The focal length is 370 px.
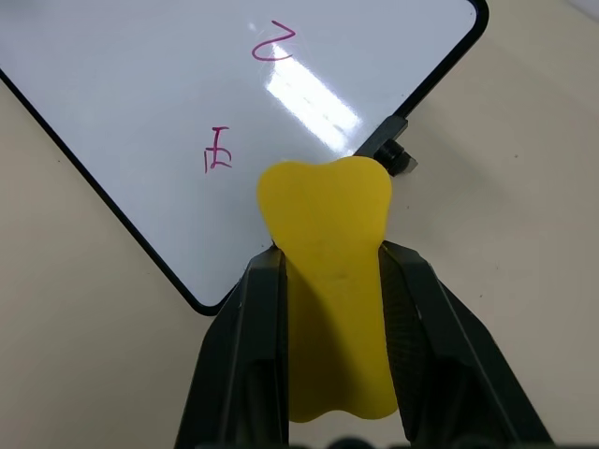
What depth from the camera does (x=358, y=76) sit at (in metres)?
0.182

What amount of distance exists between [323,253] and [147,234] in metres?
0.151

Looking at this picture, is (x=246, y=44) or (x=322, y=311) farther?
(x=246, y=44)

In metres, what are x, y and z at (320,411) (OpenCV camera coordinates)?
(0.006, 0.046, 0.090)

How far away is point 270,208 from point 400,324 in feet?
0.139

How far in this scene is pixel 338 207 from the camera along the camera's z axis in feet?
0.312

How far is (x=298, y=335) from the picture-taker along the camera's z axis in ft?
0.302

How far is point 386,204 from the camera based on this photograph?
97 millimetres

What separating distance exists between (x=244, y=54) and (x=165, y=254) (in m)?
0.119

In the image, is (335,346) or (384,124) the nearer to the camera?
(335,346)

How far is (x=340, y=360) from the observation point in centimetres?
9.2

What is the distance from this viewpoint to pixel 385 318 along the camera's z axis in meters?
0.092

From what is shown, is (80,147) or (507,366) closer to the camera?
(507,366)

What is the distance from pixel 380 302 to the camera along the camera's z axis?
0.094m

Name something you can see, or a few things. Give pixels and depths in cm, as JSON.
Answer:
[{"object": "eraser", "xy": [329, 282], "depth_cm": 9.4}]

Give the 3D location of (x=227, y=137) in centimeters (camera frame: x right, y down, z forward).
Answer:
(-3.7, -4.7, 20.2)

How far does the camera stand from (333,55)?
0.186 metres

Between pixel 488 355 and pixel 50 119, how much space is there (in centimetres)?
26.6
